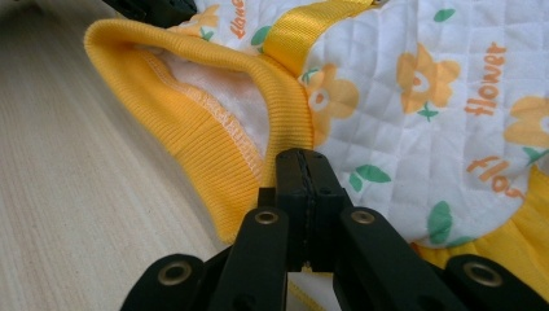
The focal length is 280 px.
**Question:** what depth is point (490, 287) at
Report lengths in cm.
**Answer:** 5.1

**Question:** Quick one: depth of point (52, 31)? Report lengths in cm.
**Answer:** 17.5

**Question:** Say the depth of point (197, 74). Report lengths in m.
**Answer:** 0.117

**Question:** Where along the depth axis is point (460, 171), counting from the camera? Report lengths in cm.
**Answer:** 9.4

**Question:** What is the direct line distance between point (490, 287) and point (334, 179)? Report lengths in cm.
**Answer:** 4.0

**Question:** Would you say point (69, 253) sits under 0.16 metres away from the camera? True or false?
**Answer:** true

